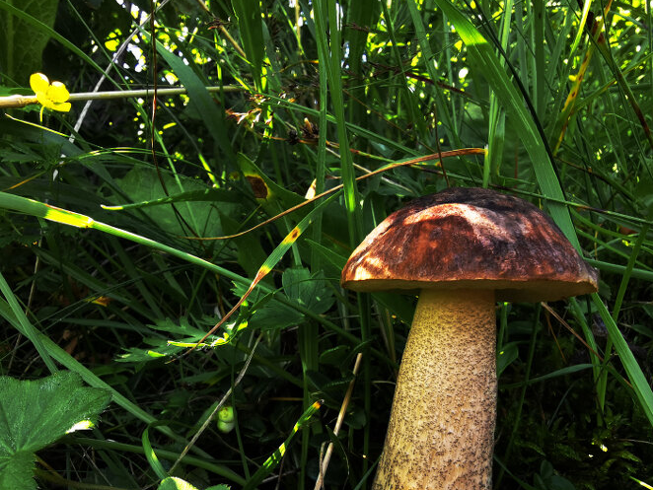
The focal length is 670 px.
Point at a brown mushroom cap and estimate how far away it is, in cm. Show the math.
Position in the image: (471, 248)
Endpoints: (361, 245), (593, 269)
Apparent size = sqrt((593 - 361)**2 + (269 - 245)**2) = 233 px
True size ~ 7.3 cm
Depth = focal length * true size / apparent size = 670 * 7.3 / 233 = 21.0 cm
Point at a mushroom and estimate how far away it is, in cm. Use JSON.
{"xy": [448, 383], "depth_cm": 23.8}
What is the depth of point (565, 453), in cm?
26.8
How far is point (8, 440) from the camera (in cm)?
20.4
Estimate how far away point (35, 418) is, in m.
0.209
